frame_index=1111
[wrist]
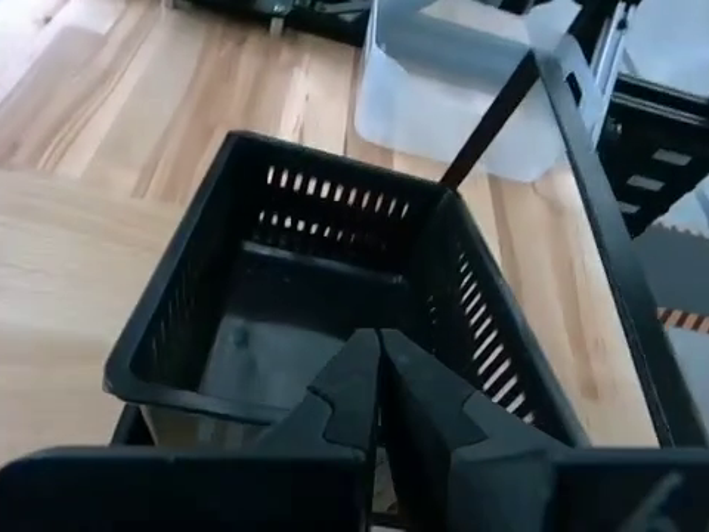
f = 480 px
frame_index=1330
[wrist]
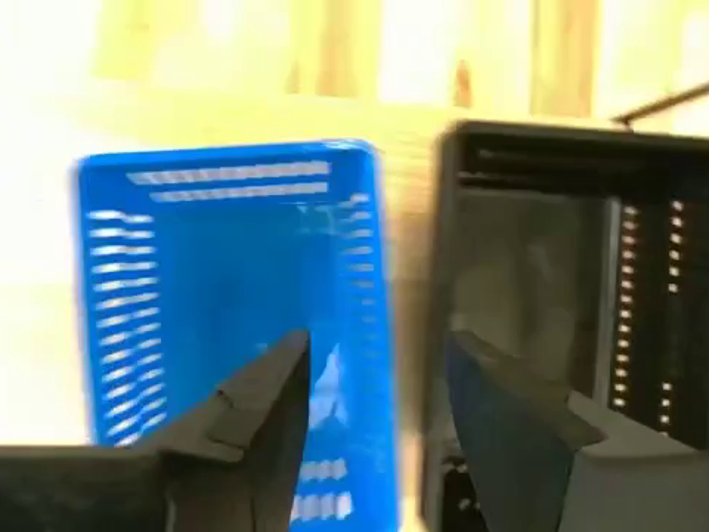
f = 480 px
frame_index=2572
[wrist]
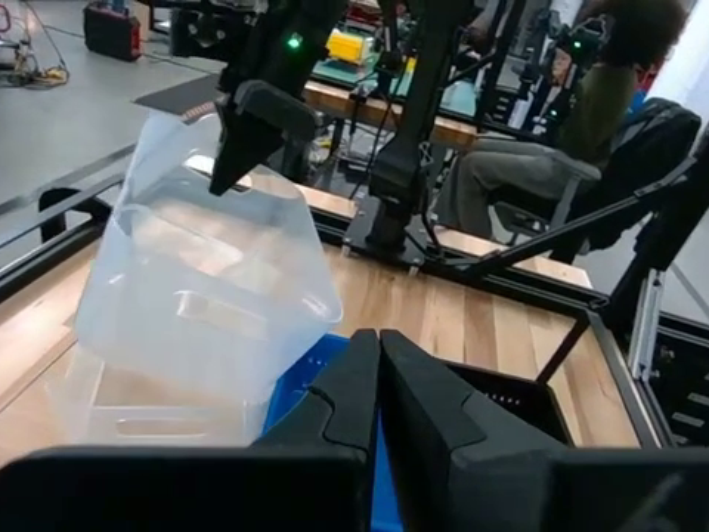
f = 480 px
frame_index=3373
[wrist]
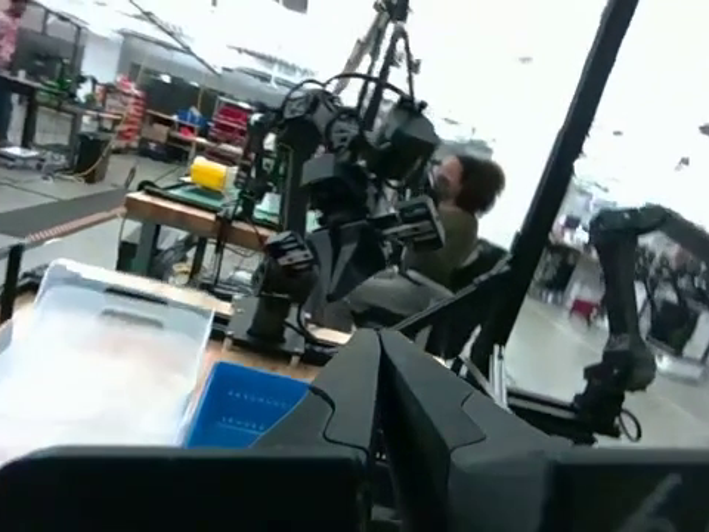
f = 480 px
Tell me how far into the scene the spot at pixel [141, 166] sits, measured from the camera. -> ~481.0 centimetres.
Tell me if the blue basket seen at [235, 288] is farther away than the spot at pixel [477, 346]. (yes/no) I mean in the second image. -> Yes.
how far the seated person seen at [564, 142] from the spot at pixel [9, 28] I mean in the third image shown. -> ~421.4 centimetres.
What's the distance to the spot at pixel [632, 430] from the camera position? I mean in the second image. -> ~6.3 centimetres.
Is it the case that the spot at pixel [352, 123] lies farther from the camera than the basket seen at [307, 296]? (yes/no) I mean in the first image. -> Yes.
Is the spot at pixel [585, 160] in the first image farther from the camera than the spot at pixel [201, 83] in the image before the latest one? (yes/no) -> No.
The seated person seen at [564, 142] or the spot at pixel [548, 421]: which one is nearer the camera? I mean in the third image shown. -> The spot at pixel [548, 421].
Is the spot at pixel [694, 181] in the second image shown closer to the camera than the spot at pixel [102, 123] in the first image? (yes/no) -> Yes.
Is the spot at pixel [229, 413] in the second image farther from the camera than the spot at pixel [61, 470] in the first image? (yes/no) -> Yes.
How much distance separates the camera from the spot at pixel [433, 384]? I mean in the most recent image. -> ~7.7 centimetres.
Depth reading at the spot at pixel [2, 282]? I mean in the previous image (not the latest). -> ~48.8 centimetres.
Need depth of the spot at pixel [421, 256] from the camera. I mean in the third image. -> ~71.9 centimetres.
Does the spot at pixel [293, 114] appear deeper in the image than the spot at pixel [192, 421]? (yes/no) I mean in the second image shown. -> Yes.
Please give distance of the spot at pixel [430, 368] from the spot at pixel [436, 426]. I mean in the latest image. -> ~1.8 centimetres.
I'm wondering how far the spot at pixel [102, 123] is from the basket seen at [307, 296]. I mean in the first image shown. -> ~21.4 centimetres.
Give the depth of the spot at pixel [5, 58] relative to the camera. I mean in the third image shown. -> ~338.0 centimetres.
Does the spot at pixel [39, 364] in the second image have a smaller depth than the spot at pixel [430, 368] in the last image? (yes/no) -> No.
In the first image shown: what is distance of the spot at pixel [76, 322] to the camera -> ~21.4 centimetres.
